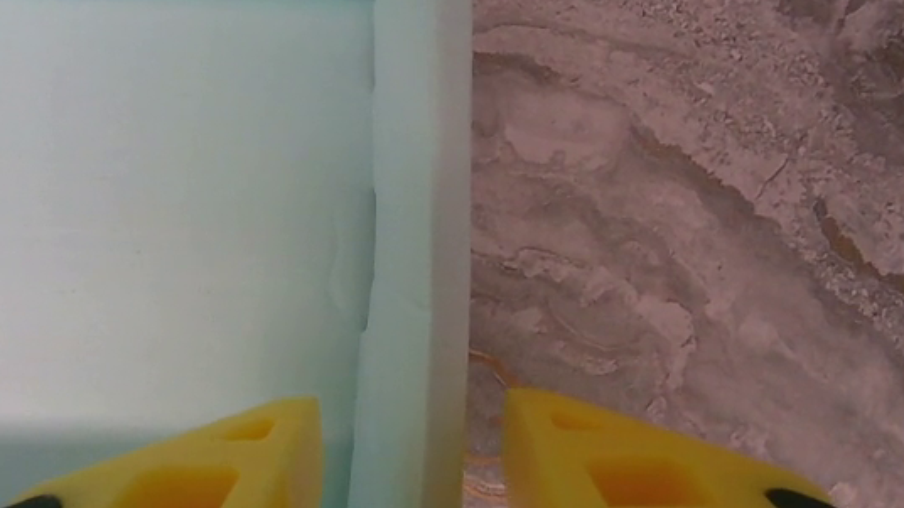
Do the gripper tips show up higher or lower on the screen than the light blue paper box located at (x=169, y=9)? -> Lower
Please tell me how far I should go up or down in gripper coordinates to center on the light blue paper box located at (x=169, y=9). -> Up: 4.8 cm
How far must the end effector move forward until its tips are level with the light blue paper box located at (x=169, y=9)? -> 5.4 cm
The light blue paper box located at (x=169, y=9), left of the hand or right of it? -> Left
